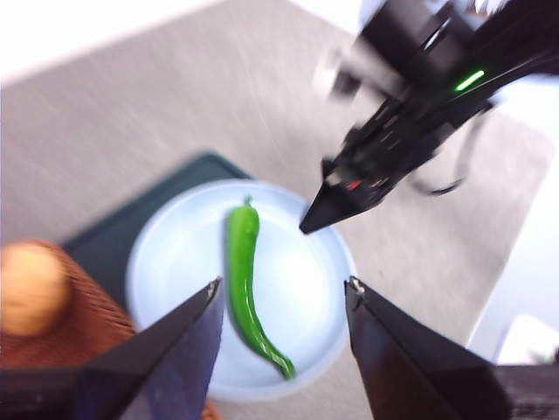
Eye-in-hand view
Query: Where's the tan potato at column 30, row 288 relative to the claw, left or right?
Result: left
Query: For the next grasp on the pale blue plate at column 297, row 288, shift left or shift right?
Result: right
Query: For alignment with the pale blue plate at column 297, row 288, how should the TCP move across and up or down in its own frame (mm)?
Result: right 13 millimetres; down 162 millimetres
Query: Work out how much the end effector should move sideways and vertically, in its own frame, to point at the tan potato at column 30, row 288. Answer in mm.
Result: left 232 millimetres; down 121 millimetres
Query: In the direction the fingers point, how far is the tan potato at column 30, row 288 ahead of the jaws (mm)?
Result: approx. 200 millimetres
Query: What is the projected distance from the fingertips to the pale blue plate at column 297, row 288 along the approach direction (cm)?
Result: approx. 26.5 centimetres
